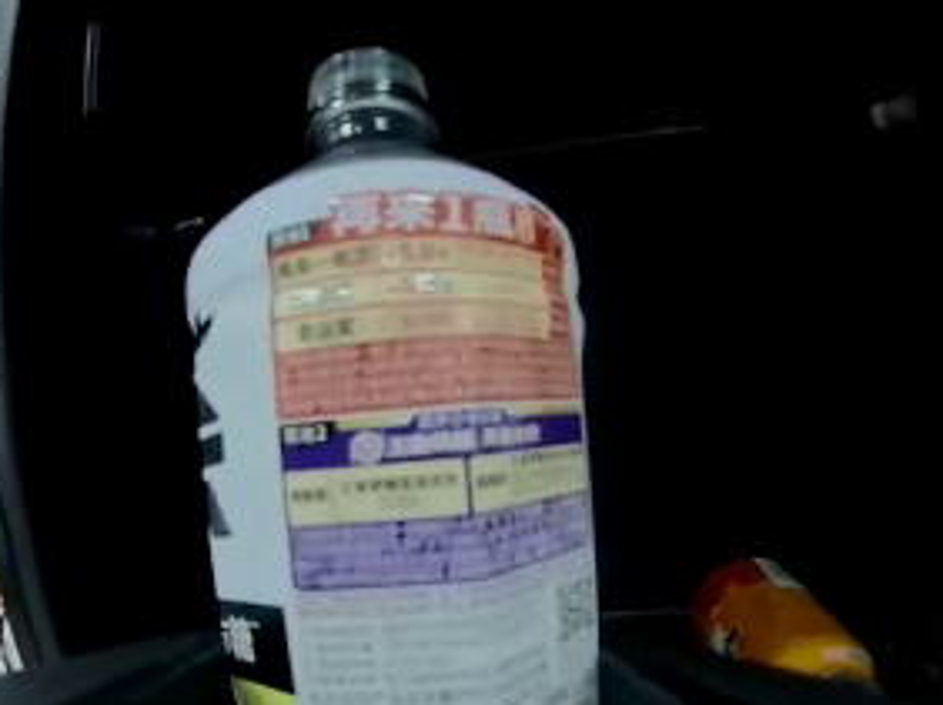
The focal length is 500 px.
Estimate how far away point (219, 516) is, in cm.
7.7
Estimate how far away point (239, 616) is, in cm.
7.4
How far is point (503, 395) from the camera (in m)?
0.07
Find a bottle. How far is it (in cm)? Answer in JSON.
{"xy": [382, 309], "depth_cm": 6.7}
